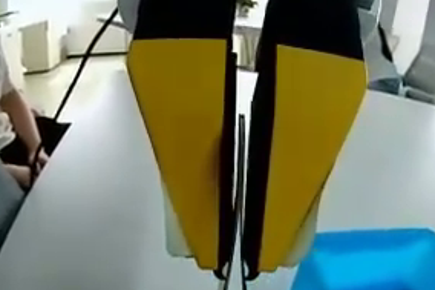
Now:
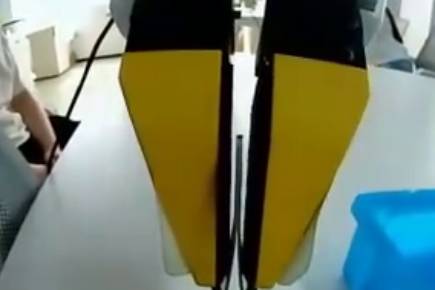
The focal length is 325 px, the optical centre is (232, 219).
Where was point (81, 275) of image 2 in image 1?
[58, 289]
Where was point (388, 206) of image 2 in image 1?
[329, 246]
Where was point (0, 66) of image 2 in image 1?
out of view
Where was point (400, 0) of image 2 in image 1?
[393, 17]
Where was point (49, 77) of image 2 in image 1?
[40, 72]
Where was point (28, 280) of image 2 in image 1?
out of view
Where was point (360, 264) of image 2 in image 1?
out of view
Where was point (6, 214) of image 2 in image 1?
out of view
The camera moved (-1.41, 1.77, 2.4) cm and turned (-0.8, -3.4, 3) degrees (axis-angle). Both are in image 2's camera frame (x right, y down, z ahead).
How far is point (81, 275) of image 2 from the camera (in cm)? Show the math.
Same point in image 1: (58, 289)
Lens distortion: too large to triangulate
Estimated depth: about 18.2 cm
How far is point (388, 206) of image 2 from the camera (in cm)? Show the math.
Same point in image 1: (329, 246)
Lens distortion: too large to triangulate
Estimated depth: about 16.5 cm
